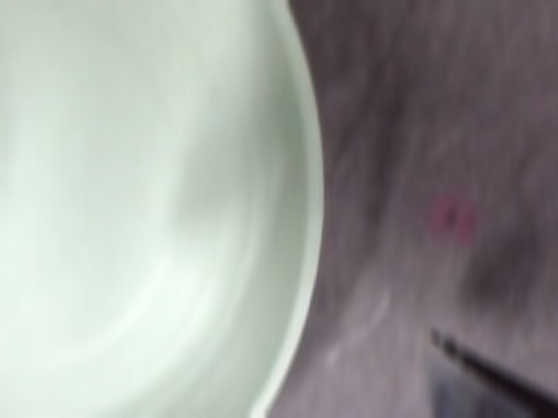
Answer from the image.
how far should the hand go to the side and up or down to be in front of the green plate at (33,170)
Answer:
Left 5.4 cm, up 1.8 cm
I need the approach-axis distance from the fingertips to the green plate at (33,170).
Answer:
7.0 cm
